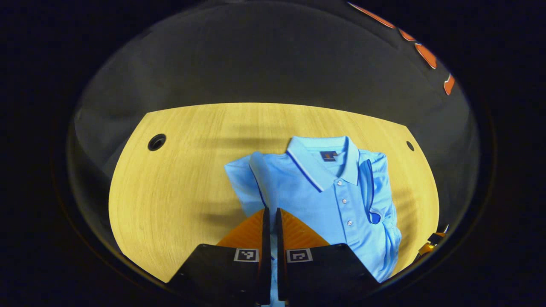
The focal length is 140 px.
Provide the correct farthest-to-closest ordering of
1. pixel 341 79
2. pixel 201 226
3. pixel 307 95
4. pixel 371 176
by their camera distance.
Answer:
pixel 307 95 > pixel 341 79 > pixel 371 176 > pixel 201 226

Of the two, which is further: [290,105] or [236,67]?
[290,105]

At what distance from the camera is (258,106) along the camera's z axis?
0.348 metres

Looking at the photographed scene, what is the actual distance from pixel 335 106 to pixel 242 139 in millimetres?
299

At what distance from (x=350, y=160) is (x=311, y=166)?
97 mm

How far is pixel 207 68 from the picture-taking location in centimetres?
21.8

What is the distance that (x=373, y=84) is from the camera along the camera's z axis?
9.54 inches

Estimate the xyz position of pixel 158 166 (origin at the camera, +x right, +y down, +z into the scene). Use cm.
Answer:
(-24.7, 2.4, 21.7)

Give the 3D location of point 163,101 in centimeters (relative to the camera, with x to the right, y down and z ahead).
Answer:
(-33.5, -19.0, 28.5)

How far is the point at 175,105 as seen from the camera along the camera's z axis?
0.321m

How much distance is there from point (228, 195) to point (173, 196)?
110 mm

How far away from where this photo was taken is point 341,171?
0.814 feet

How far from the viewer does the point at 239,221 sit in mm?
186

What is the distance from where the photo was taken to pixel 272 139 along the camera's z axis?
0.289m

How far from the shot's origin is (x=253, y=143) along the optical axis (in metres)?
0.278

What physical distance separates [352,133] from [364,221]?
0.257 m

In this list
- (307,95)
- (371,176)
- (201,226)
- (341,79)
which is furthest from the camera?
(307,95)

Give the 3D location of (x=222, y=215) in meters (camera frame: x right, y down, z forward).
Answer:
(-0.080, 0.107, 0.188)

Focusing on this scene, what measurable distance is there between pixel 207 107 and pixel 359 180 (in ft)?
1.414

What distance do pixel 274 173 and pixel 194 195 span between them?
14.8 centimetres

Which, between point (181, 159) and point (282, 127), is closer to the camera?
point (181, 159)

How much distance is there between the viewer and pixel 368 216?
7.54 inches

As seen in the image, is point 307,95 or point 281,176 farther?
point 307,95
